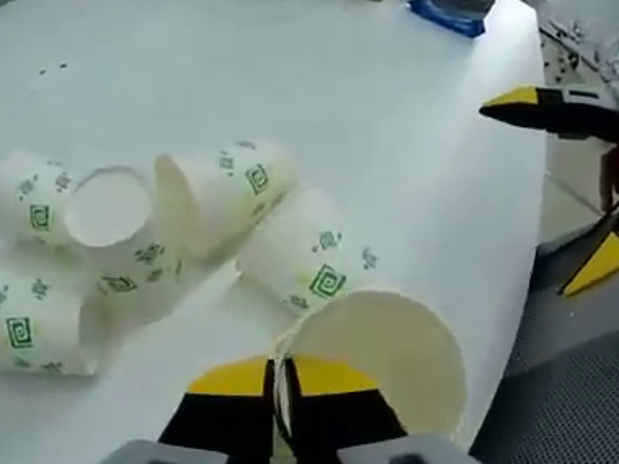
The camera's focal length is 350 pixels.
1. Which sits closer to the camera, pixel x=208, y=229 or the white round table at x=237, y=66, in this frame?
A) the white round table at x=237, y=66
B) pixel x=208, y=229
B) pixel x=208, y=229
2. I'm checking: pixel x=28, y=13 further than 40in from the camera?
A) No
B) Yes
A) No
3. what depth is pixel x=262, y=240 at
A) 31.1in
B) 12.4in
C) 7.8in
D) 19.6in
C) 7.8in
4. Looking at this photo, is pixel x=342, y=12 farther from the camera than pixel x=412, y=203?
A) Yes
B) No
A) Yes
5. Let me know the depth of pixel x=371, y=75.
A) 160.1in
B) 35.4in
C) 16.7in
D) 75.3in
C) 16.7in
